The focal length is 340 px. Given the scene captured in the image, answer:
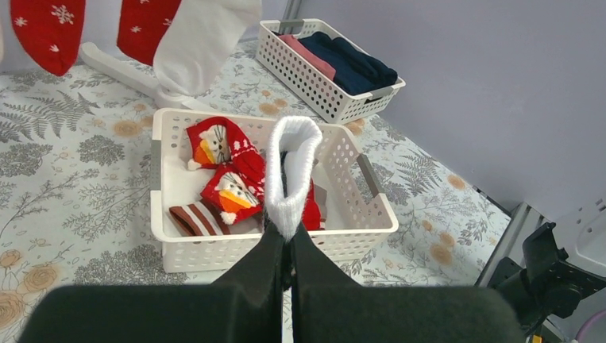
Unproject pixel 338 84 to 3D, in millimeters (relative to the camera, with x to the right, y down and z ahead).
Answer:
(71, -173, 688)

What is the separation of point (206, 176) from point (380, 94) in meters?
0.408

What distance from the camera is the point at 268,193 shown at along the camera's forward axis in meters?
0.116

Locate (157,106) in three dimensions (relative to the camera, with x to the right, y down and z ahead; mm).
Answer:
(-246, -109, 571)

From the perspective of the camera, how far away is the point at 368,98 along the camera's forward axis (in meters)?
0.685

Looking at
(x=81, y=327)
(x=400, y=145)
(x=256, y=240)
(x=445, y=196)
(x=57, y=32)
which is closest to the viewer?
(x=81, y=327)

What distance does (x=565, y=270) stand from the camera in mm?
400

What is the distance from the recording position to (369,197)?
49.1 centimetres

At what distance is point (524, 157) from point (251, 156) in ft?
1.902

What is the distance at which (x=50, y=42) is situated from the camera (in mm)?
422

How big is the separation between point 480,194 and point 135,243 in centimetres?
68.6

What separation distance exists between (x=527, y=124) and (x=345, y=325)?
0.804m

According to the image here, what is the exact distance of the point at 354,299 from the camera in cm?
3.3

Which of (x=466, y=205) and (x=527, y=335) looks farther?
(x=466, y=205)

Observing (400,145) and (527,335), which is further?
(400,145)

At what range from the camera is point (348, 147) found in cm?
54.5

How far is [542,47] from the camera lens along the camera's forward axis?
0.635m

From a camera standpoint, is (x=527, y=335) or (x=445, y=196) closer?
(x=527, y=335)

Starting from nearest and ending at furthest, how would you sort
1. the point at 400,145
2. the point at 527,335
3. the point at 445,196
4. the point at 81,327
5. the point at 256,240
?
1. the point at 81,327
2. the point at 256,240
3. the point at 527,335
4. the point at 445,196
5. the point at 400,145

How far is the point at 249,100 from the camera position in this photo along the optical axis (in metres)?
0.672

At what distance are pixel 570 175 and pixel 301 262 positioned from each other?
30.94 inches

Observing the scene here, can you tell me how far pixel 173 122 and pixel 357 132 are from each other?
0.388m

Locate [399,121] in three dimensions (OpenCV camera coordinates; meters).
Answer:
(0.240, -0.125, 0.857)
